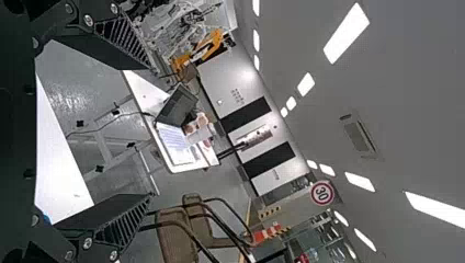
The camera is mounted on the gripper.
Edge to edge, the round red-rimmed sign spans 0.45 m.
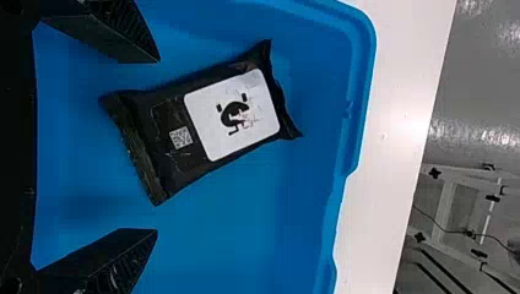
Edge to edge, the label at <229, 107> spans 0.06 m.
